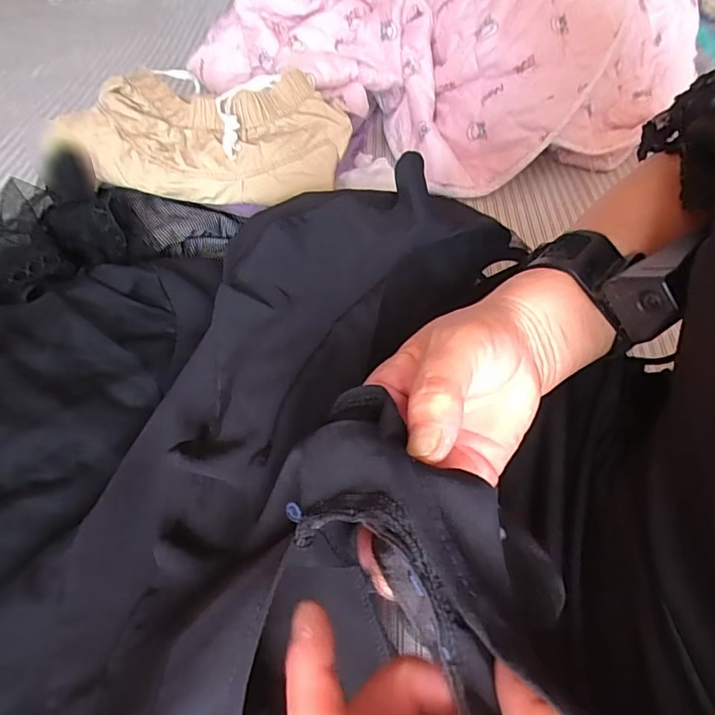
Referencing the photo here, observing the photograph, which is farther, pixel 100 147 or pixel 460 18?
pixel 460 18

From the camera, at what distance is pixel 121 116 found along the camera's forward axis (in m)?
0.499

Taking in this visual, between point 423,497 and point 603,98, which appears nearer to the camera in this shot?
point 423,497

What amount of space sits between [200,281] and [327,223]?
160 mm

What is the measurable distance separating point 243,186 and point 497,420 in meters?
0.364

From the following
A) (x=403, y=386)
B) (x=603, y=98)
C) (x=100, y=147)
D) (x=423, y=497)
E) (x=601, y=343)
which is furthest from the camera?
(x=603, y=98)

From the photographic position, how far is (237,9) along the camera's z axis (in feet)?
2.450

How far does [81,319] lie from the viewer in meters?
0.376

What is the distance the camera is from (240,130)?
19.52 inches

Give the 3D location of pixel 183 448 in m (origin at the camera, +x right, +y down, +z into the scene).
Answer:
(-0.109, 0.057, 0.314)

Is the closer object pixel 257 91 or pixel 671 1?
pixel 257 91

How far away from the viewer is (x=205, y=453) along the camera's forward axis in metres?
0.305

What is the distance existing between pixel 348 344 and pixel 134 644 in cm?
21.7

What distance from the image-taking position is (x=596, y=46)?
0.623 meters

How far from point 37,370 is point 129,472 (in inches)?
4.19

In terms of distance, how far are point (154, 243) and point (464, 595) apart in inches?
17.08

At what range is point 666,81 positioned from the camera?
715 millimetres

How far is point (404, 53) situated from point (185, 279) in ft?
1.554

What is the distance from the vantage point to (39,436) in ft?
1.147

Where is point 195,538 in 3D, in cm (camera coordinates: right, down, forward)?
(-10.5, 11.7, 32.5)

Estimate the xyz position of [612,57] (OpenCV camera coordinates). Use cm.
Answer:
(33.1, -38.9, 65.4)

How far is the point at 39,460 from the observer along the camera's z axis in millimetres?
349

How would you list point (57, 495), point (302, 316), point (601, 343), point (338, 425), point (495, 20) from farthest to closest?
point (495, 20) > point (57, 495) > point (302, 316) > point (601, 343) > point (338, 425)
